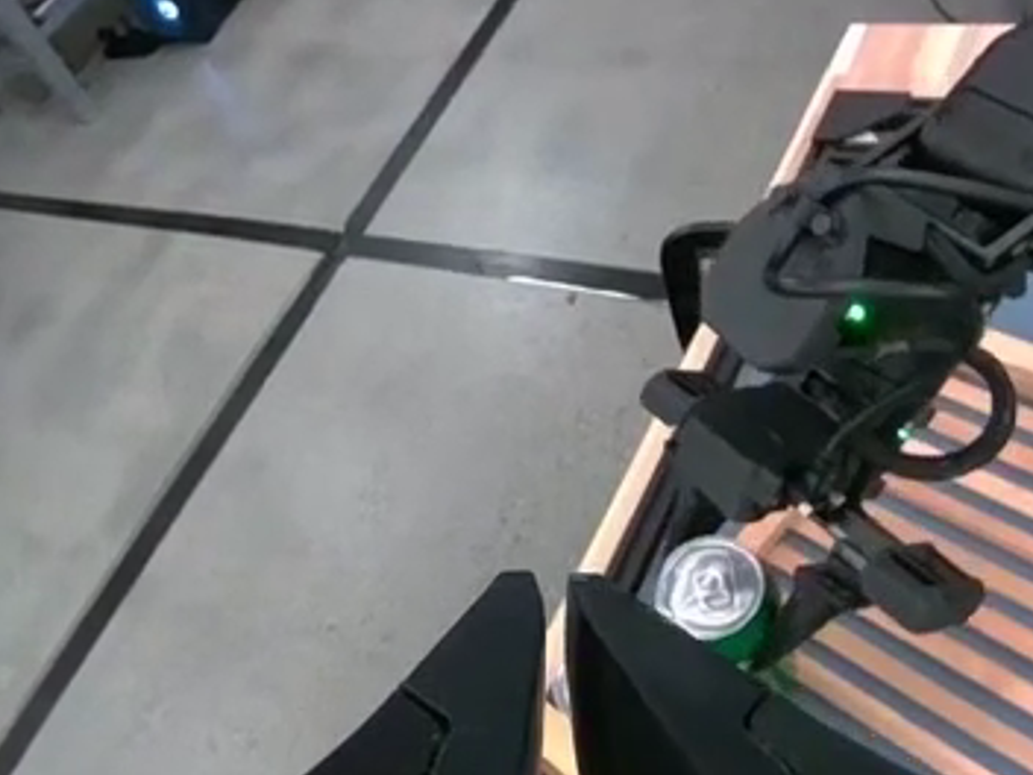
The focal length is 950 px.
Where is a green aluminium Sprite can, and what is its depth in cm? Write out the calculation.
Position in the image: (717, 600)
Edges: (668, 560), (767, 623)
Apparent size = √((767 − 668)² + (623 − 560)²) = 117 px
Actual size ≈ 5.8 cm
Distance from the camera = focal length × actual size / apparent size = 950 × 5.8 / 117 = 47.1 cm
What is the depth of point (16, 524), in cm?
229.3
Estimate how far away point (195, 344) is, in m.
2.44
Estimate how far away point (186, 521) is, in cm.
208.6
